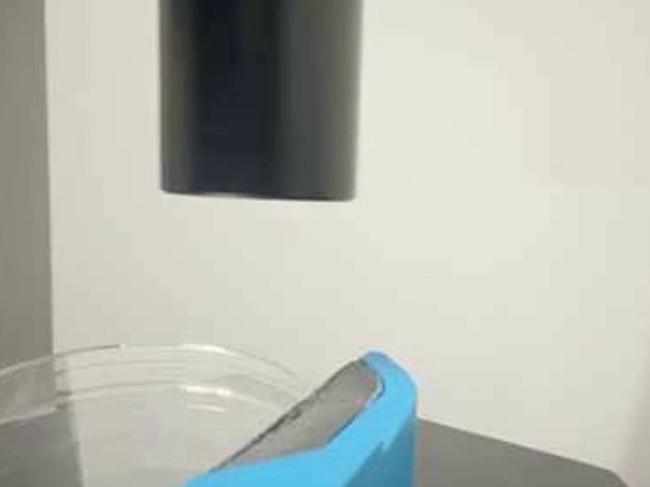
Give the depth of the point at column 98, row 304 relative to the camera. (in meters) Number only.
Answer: 0.654
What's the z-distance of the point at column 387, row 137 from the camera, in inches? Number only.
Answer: 17.5
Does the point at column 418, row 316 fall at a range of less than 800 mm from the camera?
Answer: yes
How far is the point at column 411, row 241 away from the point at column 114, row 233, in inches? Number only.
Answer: 10.8
